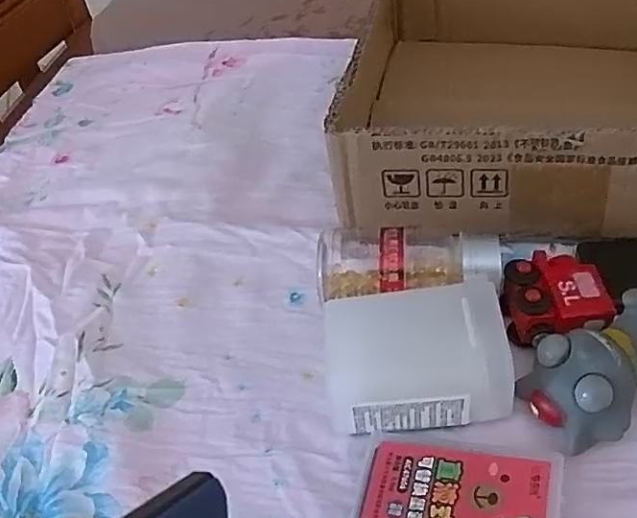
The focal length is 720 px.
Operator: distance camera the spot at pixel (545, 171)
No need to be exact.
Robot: around 0.37 meters
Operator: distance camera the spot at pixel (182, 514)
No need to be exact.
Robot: around 0.13 meters
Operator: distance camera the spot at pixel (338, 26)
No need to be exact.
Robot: around 0.65 meters
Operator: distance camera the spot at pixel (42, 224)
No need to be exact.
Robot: around 0.47 meters
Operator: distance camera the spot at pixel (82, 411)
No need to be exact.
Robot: around 0.35 meters
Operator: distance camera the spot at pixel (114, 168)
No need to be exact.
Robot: around 0.51 meters
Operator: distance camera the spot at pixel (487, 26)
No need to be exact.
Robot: around 0.56 meters
